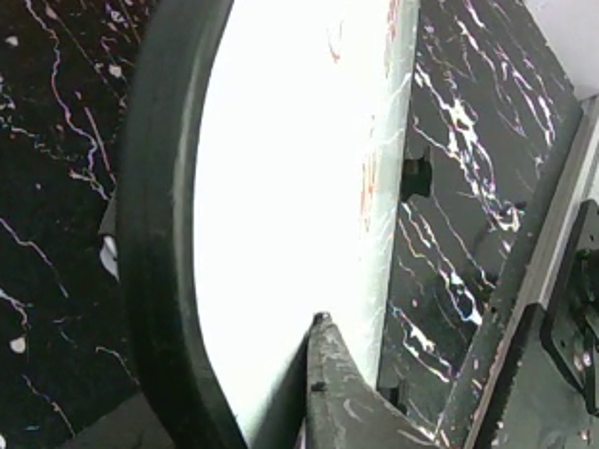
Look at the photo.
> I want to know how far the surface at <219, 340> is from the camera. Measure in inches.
3.2 inches
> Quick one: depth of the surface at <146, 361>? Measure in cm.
7.4 centimetres
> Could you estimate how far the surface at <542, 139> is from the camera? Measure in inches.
26.2 inches
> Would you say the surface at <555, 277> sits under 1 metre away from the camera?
Yes
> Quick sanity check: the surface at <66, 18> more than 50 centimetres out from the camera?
No
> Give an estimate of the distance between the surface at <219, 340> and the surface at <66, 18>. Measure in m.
0.282 metres
